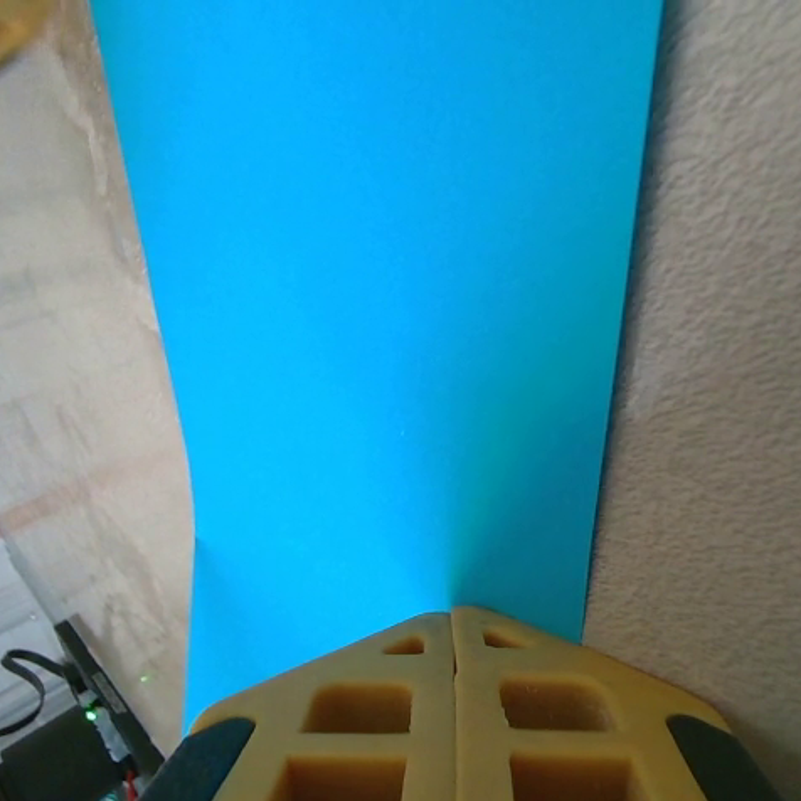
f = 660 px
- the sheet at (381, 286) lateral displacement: Left by 1.0 centimeters.
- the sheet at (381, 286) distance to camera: 7.5 centimeters.
